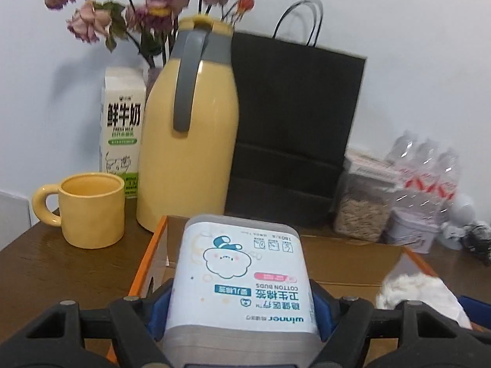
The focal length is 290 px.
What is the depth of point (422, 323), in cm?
8.4
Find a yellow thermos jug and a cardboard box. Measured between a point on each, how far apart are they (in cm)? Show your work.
Yellow thermos jug: at (190, 119), depth ≈ 34.0 cm
Cardboard box: at (347, 266), depth ≈ 37.0 cm
Offset in the image plane ≈ 27.5 cm
Depth offset = 37.0 − 34.0 = 3.0 cm
Distance = √(offset in the image plane² + depth offset²) = √(27.5² + 3.0²) = 27.7 cm
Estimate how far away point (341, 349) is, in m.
0.068
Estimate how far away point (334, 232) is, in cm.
54.3
